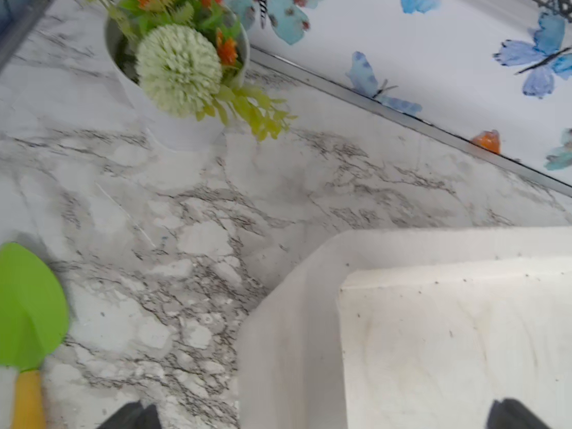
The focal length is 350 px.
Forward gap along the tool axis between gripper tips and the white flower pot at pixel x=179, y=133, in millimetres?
307 mm

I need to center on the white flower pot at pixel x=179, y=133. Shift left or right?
left

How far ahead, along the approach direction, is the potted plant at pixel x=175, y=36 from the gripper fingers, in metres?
0.234 m

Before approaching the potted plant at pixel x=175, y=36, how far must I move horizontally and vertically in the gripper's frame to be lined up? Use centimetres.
left by 10.4 cm and up by 8.6 cm

